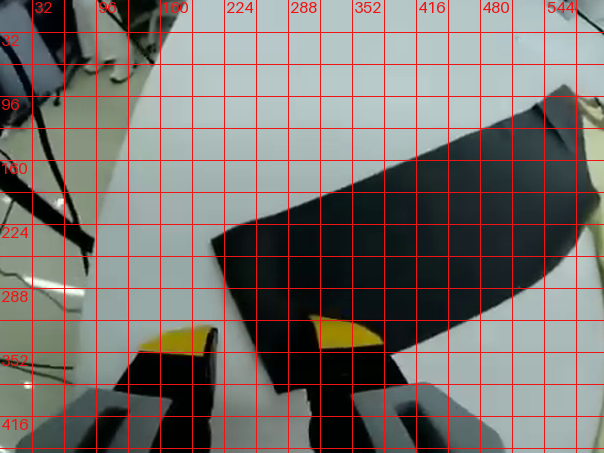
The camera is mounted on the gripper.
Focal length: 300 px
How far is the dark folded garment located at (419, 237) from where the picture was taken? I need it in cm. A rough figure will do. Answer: 17
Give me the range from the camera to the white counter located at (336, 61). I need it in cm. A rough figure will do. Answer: 23
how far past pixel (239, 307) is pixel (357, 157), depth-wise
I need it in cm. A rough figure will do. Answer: 5
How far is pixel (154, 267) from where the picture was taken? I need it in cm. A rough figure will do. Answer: 15
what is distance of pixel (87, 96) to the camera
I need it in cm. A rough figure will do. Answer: 128
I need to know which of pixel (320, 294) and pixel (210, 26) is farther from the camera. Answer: pixel (210, 26)
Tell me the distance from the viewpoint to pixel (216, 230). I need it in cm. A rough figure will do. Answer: 17
